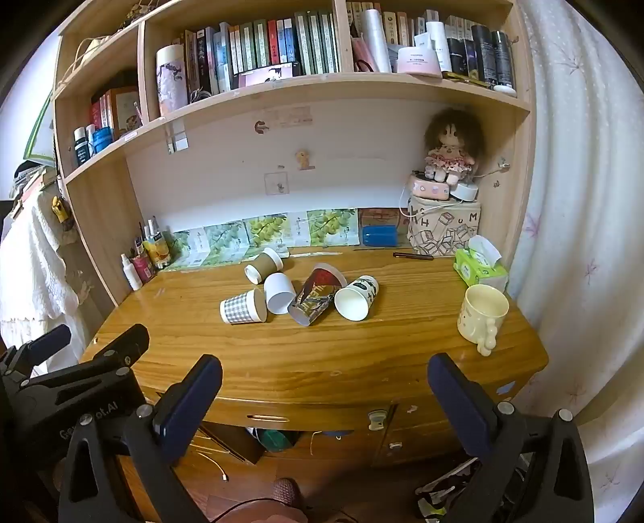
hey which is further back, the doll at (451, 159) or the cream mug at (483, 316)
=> doll
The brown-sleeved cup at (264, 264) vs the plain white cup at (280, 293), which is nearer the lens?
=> plain white cup
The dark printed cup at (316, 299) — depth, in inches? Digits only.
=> 18.8
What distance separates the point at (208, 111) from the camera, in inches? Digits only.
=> 21.3
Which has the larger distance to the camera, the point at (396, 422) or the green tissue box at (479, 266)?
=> green tissue box at (479, 266)
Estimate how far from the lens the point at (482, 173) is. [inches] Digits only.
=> 20.9
